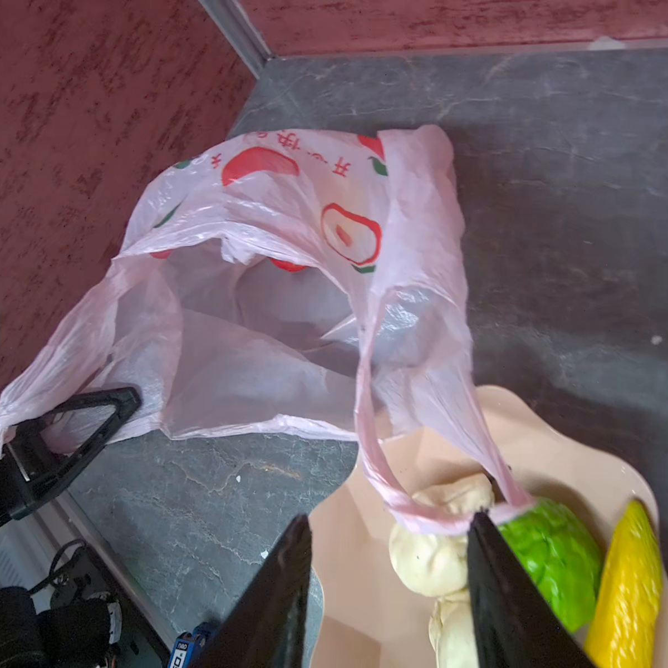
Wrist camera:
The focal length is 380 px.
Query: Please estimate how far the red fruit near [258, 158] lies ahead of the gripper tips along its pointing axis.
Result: The red fruit near [258, 158]: 26.7 cm.
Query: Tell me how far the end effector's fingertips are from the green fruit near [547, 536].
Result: The gap is 18.4 cm.
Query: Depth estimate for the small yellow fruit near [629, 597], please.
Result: It's 20.6 cm away.
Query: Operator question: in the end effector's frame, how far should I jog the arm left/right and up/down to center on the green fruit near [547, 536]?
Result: The in-plane displacement from the gripper axis to the green fruit near [547, 536] amounts to 10.3 cm to the right and 12.5 cm down.
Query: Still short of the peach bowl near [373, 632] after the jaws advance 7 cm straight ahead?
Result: yes
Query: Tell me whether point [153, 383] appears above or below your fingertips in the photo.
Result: Point [153, 383] appears above the fingertips in the photo.
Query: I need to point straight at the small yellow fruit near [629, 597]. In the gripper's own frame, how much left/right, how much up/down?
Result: The sideways and vertical offset from the gripper's axis to the small yellow fruit near [629, 597] is 13.7 cm to the right and 13.0 cm down.
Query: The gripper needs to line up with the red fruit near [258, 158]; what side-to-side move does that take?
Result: Probably 9.7 cm to the left.
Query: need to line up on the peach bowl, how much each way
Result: Adjust 0.5 cm to the left and 24.0 cm down.
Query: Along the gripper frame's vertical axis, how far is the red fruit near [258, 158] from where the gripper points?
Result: The TCP, moving up or down in gripper coordinates to center on the red fruit near [258, 158], needs to go 6.3 cm up.
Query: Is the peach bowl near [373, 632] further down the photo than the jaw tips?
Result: Yes.
